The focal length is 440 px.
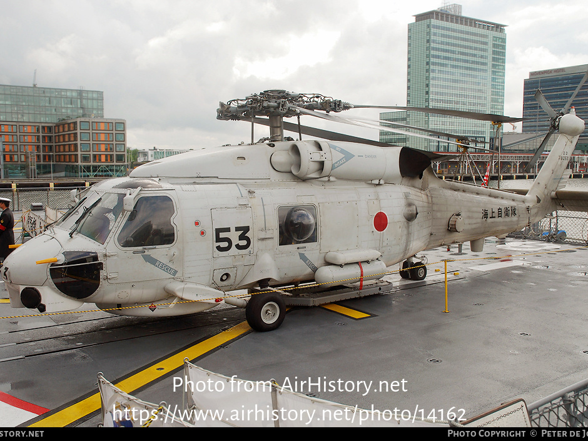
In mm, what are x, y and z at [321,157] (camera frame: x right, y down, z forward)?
(626, -1421, 9944)

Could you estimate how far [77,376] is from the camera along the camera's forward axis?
7.03 m

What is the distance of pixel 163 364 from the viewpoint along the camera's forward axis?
24.5 feet

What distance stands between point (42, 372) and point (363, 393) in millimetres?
5154

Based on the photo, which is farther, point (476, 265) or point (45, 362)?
point (476, 265)

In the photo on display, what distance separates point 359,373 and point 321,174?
4.58m

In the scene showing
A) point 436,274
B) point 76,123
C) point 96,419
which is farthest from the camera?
point 76,123

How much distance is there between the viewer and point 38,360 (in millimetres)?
7620

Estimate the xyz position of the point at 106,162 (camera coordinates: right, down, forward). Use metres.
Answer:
(-29.61, -9.06, 69.27)

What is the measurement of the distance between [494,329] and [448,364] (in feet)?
7.90

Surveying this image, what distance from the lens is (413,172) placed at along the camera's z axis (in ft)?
39.2

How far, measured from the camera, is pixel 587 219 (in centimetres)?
1903

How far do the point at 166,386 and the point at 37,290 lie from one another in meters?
2.83

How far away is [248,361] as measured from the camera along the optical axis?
7.59m

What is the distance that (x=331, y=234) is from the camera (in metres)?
10.1

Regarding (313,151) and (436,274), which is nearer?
(313,151)

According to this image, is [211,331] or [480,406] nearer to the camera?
[480,406]

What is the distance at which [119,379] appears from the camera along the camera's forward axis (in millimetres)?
6945

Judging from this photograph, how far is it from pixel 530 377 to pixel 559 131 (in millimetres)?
11340

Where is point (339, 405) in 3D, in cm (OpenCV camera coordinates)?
(34, 139, 332)

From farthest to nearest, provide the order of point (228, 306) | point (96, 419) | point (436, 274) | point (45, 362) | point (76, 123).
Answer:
point (76, 123), point (436, 274), point (228, 306), point (45, 362), point (96, 419)

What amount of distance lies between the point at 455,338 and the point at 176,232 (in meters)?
5.83

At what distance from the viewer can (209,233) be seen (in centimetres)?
852
